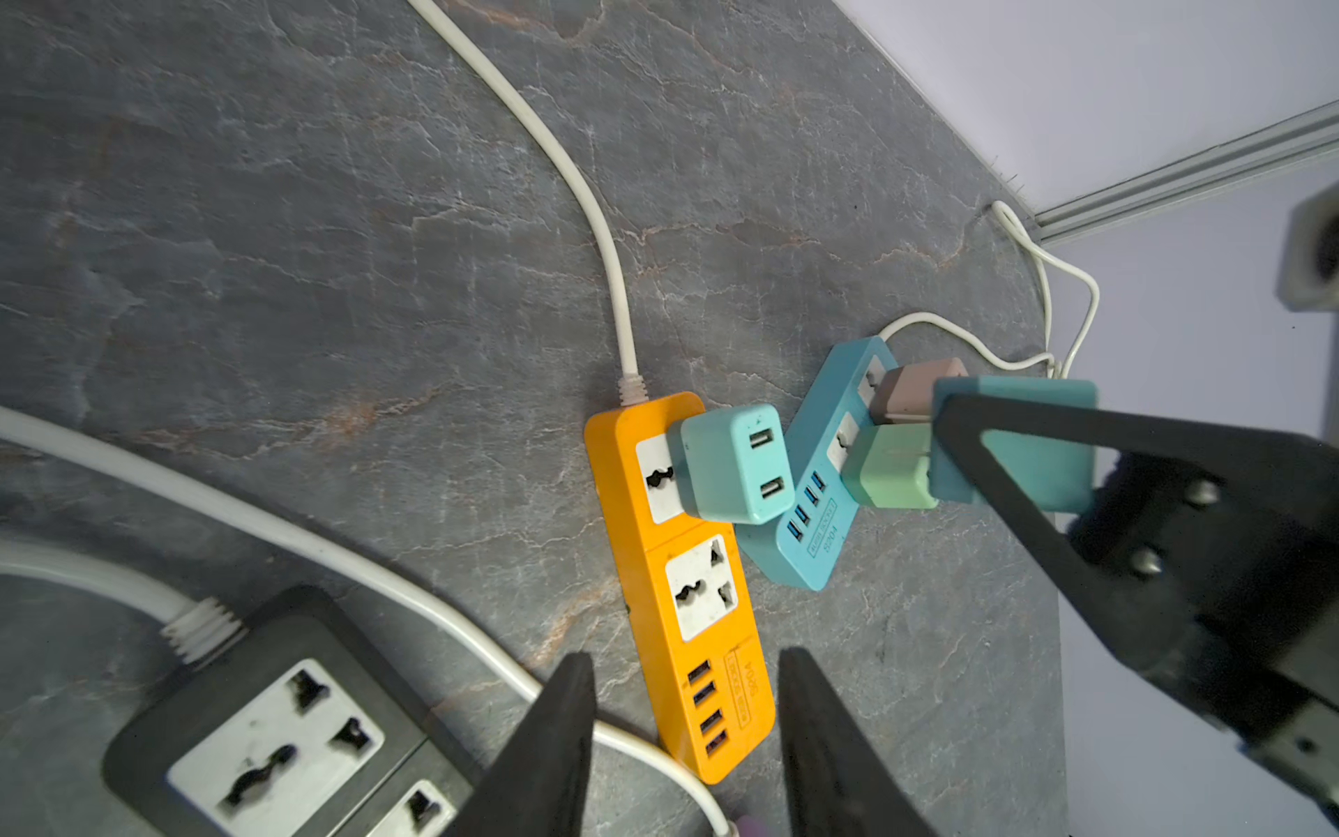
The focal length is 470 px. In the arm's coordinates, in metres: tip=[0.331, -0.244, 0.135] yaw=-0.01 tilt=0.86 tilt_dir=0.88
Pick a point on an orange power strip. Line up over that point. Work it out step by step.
Orange power strip: at (676, 553)
Going straight down, the gripper lands at: (496, 589)
Offset right in the picture ≈ 0.066 m
Offset up in the picture ≈ 0.011 m
Picture right, in the arm's axes = (cos(yaw), sin(yaw)) = (cos(-0.01), sin(-0.01)) = (1.000, -0.010)
Picture up, in the arm's axes = (-sin(yaw), cos(yaw)) = (0.010, 1.000)
Move = offset right × picture right + offset up × picture up = 0.066 × (1.000, -0.010) + 0.011 × (0.010, 1.000) = (0.066, 0.010) m
New position = tip + move = (0.331, -0.244) + (0.066, 0.010) = (0.397, -0.234) m
Length of the move = √(0.066² + 0.010²) = 0.067 m
Lined up before the move (within 0.02 m)? 0.067 ≥ 0.02, so no
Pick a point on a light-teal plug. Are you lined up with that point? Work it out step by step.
Light-teal plug: at (727, 446)
Going straight down, the gripper lands at: (496, 589)
Offset right in the picture ≈ 0.056 m
Offset up in the picture ≈ 0.051 m
Picture right, in the arm's axes = (cos(yaw), sin(yaw)) = (cos(-0.01), sin(-0.01)) = (1.000, -0.010)
Picture up, in the arm's axes = (-sin(yaw), cos(yaw)) = (0.010, 1.000)
Move = offset right × picture right + offset up × picture up = 0.056 × (1.000, -0.010) + 0.051 × (0.010, 1.000) = (0.057, 0.050) m
New position = tip + move = (0.331, -0.244) + (0.057, 0.050) = (0.388, -0.194) m
Length of the move = √(0.057² + 0.050²) = 0.076 m
Lined up (within 0.02 m)? 0.076 ≥ 0.02, so no
